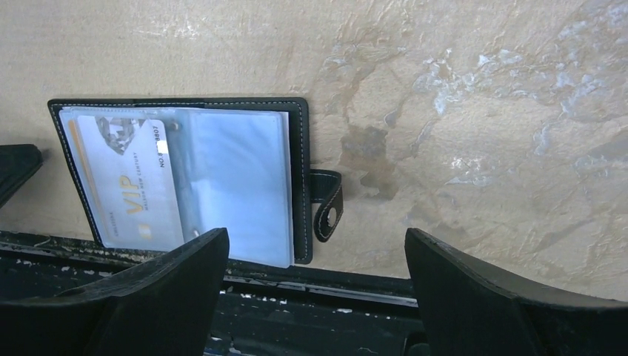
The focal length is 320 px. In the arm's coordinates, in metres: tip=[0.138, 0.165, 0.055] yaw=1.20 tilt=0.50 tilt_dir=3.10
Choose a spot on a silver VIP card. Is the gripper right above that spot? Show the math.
Silver VIP card: at (129, 189)
Going straight down, the gripper lands at: (325, 213)
Offset right in the picture: about -0.123 m
Offset up in the picture: about 0.004 m
Picture right, in the arm's axes = (cos(yaw), sin(yaw)) = (cos(1.20), sin(1.20)) = (0.362, 0.932)
Picture up, in the arm's axes = (-sin(yaw), cos(yaw)) = (-0.932, 0.362)
Move = offset right * picture right + offset up * picture up = -0.123 * (0.362, 0.932) + 0.004 * (-0.932, 0.362) = (-0.048, -0.113) m
Goal = tip + move = (0.138, 0.165) + (-0.048, -0.113) = (0.090, 0.052) m
Distance to move = sqrt((-0.048)^2 + (-0.113)^2) = 0.123 m
Lined up (within 0.02 m)? 0.123 >= 0.02, so no
